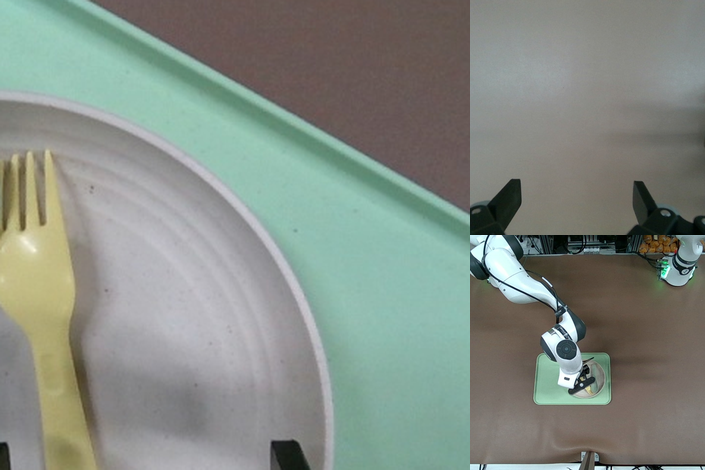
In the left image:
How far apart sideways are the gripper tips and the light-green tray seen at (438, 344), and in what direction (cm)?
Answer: 9.9 cm right.
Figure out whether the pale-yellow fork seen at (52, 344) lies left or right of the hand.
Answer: Left.
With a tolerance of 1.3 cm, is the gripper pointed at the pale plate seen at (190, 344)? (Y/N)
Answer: N.
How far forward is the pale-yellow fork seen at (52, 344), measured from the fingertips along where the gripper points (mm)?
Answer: 13 mm.
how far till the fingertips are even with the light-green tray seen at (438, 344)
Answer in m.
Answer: 0.030 m.
